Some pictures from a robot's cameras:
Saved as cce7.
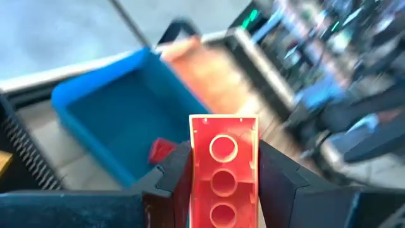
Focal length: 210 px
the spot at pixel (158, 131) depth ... 15 inches
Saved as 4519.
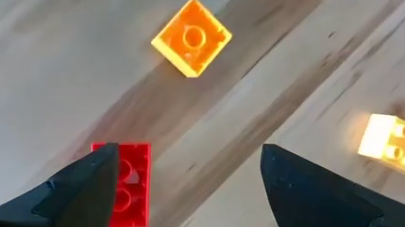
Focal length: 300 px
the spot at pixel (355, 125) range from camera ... 10 inches
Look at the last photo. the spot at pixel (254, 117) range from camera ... 8 inches
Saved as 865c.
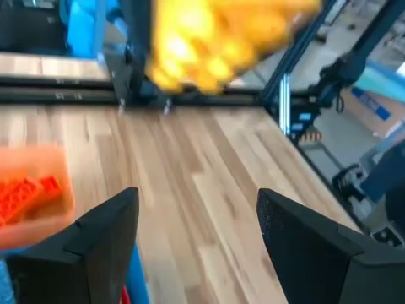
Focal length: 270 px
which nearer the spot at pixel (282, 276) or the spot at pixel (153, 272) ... The spot at pixel (282, 276)
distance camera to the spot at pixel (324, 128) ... 119 inches
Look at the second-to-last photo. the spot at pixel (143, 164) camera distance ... 7 inches
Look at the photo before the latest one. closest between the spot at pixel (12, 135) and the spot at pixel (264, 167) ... The spot at pixel (264, 167)
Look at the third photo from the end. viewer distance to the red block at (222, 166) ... 4 inches
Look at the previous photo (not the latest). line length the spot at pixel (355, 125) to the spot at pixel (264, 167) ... 7 inches
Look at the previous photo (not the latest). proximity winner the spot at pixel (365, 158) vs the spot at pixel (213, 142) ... The spot at pixel (213, 142)
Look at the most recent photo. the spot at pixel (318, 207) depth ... 24 inches
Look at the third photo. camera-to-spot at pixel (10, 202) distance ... 13 inches
